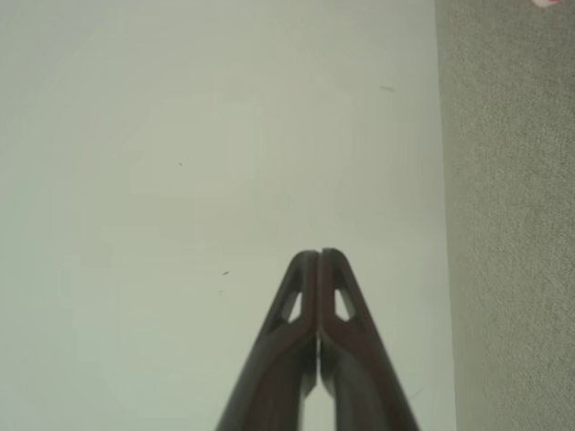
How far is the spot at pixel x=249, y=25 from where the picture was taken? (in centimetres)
39.6 centimetres
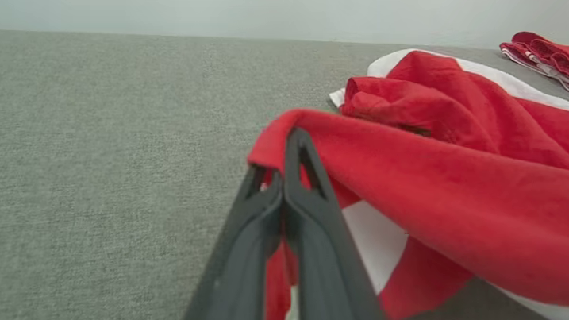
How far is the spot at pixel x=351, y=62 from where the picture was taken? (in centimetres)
37.7 centimetres
